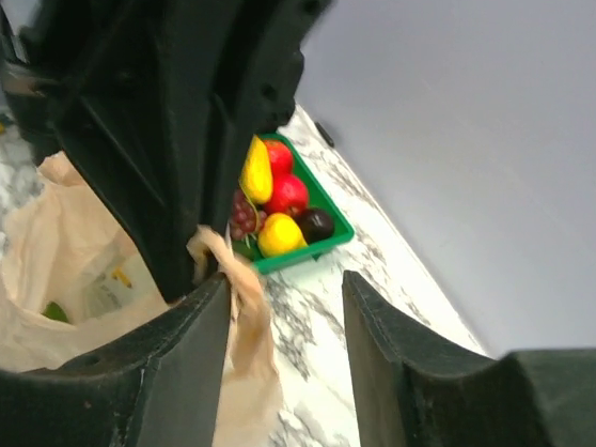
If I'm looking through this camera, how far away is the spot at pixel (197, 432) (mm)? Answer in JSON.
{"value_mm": 100}
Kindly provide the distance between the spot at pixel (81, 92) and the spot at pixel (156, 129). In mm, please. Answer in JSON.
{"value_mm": 28}
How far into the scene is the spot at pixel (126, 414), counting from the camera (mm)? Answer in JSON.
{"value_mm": 62}
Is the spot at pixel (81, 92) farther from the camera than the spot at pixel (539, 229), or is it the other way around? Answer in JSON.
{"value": "spot at pixel (539, 229)"}
